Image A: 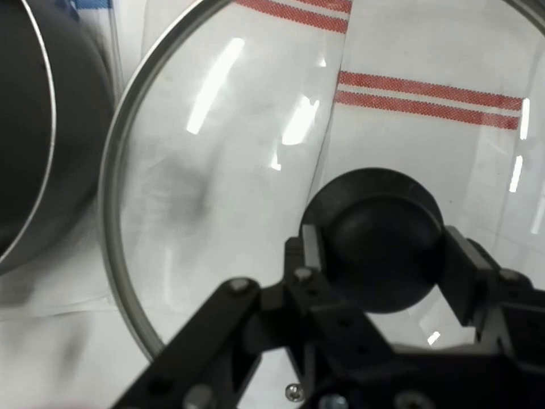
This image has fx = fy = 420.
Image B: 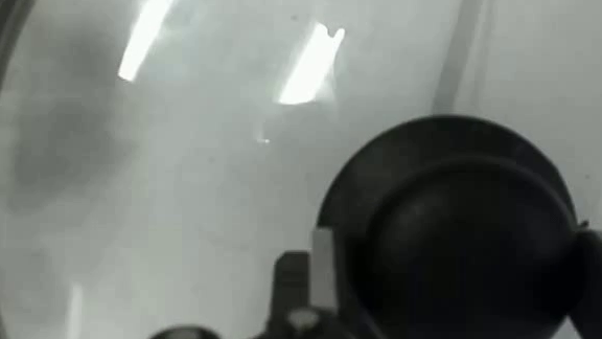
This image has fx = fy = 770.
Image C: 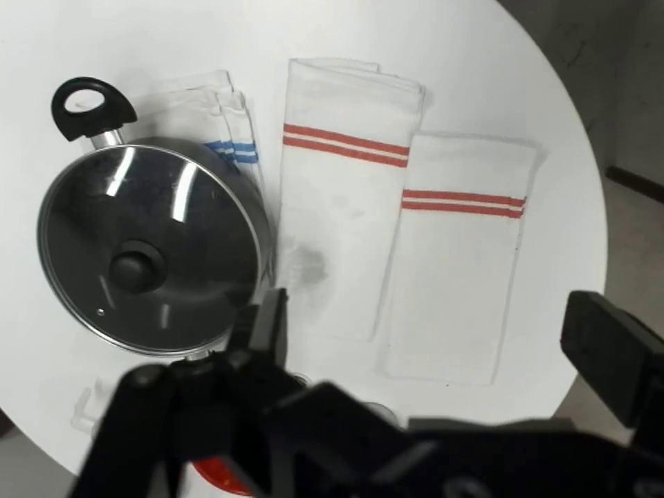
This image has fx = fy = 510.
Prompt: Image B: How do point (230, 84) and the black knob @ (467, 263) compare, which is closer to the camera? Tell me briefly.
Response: That would be the black knob @ (467, 263).

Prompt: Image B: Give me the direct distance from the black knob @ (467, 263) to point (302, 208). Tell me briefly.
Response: Estimated: 2.4 inches.

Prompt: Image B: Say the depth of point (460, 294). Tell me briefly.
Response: Point (460, 294) sits about 5.8 inches away.

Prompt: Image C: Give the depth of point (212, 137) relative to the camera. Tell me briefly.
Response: That's 23.5 inches.

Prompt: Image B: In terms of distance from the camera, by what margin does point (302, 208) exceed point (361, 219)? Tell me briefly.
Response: 1.7 inches, approximately.

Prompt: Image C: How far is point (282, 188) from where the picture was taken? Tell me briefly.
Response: Point (282, 188) sits about 24.3 inches away.

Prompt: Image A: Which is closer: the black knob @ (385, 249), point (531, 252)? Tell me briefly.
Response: The black knob @ (385, 249) is closer.

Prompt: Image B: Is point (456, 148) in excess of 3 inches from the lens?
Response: Yes

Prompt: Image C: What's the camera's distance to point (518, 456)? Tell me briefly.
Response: It's about 3.5 inches away.

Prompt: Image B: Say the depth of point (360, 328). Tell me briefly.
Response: 6.1 inches from the camera.

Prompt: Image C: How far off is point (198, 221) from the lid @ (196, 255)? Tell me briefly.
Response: 1.5 inches

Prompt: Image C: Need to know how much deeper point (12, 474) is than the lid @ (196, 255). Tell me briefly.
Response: It's 33.7 inches deeper.

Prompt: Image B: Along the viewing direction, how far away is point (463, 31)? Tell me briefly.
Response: It's 7.8 inches away.

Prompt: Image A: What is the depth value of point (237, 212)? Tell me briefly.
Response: That's 13.0 inches.

